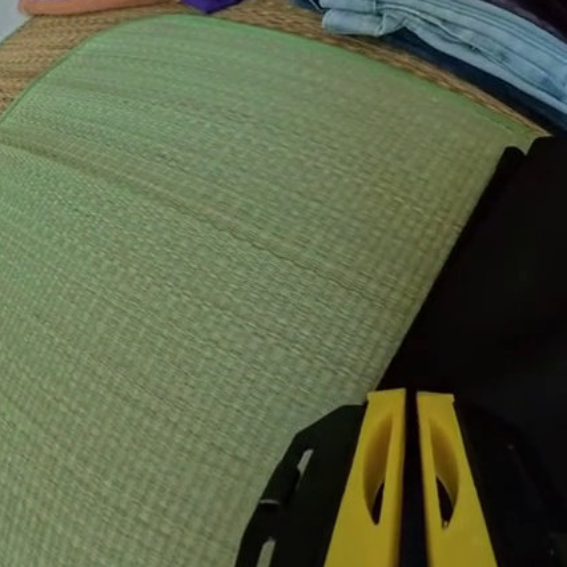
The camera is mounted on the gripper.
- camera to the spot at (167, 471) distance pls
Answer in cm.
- Roughly 18.4 centimetres from the viewpoint.
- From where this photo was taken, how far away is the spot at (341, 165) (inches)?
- It's roughly 9.9 inches from the lens.
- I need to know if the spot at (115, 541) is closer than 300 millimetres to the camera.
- Yes.
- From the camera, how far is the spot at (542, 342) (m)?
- Roughly 0.188 metres.
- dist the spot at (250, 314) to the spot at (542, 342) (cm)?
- I get 17.5 centimetres.
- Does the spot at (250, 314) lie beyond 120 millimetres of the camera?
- Yes.
